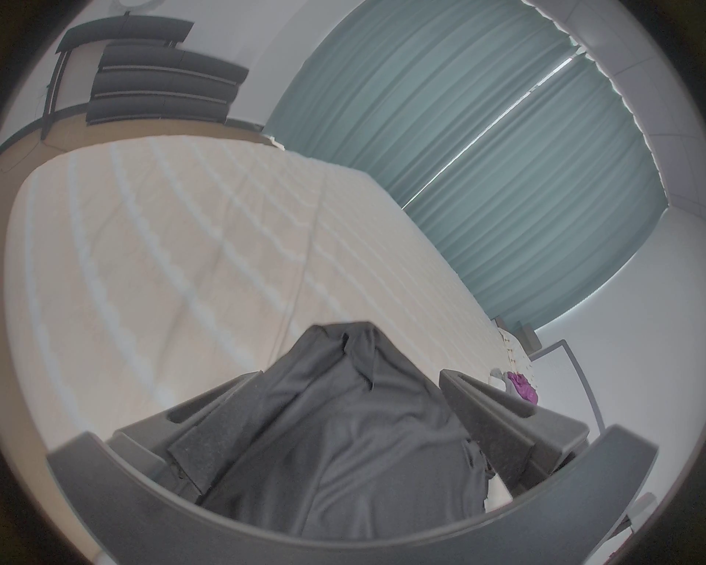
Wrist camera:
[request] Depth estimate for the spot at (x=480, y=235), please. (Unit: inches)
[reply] I'd say 50.4 in.
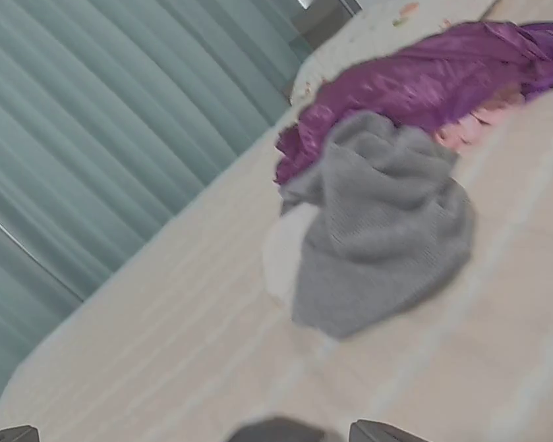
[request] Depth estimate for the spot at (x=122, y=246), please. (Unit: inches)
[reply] I'd say 54.6 in.
